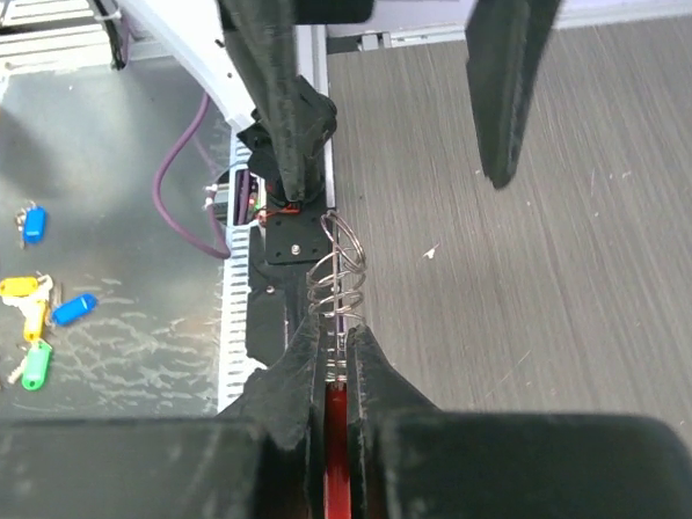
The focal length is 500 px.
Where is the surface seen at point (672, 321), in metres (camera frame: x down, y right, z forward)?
(0.062, 0.324, 0.488)

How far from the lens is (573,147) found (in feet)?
1.939

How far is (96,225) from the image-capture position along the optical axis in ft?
1.973

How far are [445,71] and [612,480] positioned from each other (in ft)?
2.271

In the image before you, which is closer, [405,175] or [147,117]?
[405,175]

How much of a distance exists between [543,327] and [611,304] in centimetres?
7.5

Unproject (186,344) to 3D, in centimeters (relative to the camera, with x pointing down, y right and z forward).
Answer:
(8.9, -16.7, 52.2)

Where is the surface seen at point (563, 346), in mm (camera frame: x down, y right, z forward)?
(86, 215, 488)

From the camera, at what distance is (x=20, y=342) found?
54.0cm

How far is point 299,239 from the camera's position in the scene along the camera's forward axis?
55.7 centimetres

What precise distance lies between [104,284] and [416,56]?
48.9 centimetres

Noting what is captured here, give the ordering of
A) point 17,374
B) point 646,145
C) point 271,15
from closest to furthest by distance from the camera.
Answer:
point 271,15 < point 17,374 < point 646,145

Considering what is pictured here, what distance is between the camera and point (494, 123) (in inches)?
6.97

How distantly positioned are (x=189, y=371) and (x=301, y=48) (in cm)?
45.6

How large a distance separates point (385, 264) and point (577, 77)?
0.358m

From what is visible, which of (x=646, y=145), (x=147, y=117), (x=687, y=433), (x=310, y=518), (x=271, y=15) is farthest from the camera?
(x=147, y=117)

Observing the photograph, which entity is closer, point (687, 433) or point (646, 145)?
point (687, 433)

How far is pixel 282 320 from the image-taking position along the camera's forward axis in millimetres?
525

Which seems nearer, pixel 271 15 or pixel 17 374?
pixel 271 15

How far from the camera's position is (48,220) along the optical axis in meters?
0.612

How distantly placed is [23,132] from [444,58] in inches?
22.66

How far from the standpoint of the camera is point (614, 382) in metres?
0.468

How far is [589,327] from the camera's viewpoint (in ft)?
1.621
